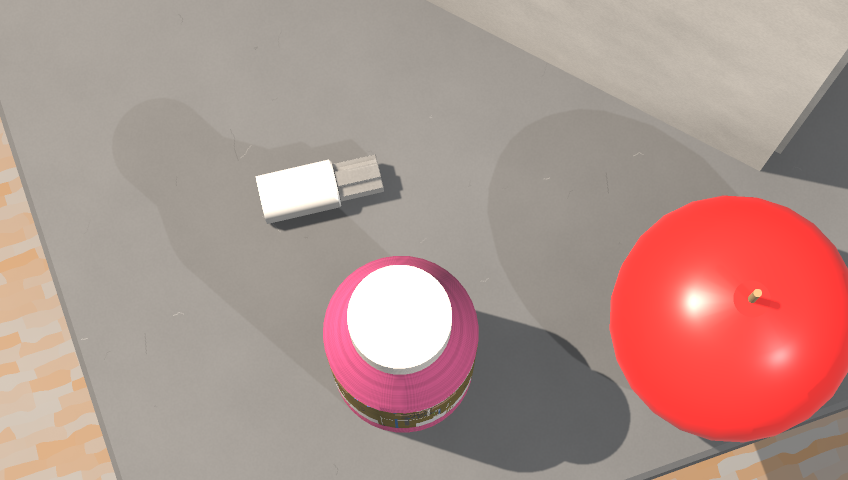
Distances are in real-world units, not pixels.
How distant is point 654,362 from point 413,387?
0.249 ft

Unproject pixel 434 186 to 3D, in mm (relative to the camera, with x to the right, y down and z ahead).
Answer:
(4, -18, 657)

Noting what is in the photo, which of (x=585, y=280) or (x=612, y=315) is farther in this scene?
(x=585, y=280)

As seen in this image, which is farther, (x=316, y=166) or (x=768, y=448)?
(x=768, y=448)

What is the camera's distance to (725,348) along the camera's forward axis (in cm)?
57.6

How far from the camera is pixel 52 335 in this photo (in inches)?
60.93

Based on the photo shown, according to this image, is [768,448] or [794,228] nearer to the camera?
[794,228]

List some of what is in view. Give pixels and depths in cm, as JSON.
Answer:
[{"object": "bottle", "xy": [401, 342], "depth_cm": 55.1}]

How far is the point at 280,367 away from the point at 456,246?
2.82 inches

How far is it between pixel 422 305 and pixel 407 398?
0.03m

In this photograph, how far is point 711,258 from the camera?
22.91 inches

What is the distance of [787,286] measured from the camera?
1.899 ft

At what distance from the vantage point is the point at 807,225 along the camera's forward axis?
0.60 meters

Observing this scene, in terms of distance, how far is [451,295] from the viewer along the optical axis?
573mm

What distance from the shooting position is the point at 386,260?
1.911ft

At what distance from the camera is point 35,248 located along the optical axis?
5.124 ft

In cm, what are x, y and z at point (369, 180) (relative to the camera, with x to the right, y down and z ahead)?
(-1.8, -2.0, 64.7)

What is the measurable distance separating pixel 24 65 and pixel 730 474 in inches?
38.20
